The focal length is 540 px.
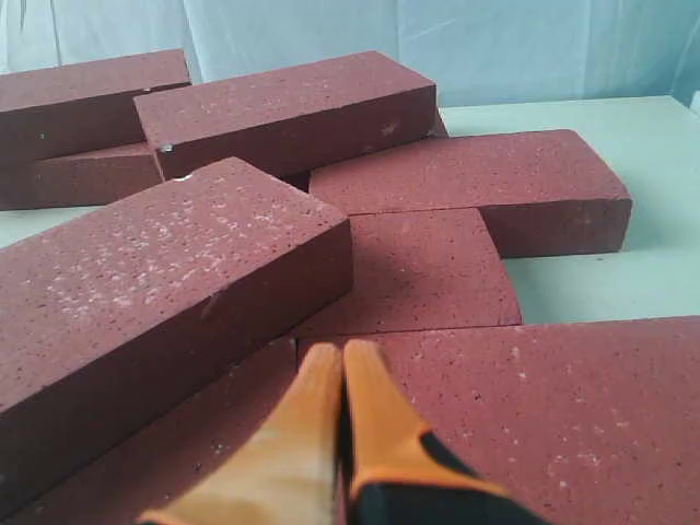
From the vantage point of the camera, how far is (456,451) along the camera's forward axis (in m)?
0.23

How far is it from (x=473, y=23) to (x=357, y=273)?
0.42 m

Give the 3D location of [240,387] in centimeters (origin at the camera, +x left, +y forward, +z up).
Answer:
(5.4, 26.8, -7.4)

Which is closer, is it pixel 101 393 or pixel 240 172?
pixel 101 393

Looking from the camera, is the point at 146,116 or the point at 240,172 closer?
the point at 240,172

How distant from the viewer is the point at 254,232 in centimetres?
28.9

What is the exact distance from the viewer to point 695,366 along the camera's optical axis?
26.2 centimetres

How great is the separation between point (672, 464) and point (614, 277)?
0.19m

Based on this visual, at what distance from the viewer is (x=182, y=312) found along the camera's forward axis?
0.24 meters

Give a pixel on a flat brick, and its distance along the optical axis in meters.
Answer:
[547, 416], 0.244 meters

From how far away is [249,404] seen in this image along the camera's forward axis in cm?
26.0

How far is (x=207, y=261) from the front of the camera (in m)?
0.27

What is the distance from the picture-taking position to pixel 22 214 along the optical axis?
514 mm

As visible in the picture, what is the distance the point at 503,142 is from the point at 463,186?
0.08m

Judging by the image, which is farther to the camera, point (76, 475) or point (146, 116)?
point (146, 116)

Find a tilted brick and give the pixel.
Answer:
(165, 284)

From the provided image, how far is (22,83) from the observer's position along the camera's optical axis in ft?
1.71

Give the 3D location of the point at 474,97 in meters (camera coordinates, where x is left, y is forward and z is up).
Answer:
(-0.157, 0.674, 0.176)

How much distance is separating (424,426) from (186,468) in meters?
0.19
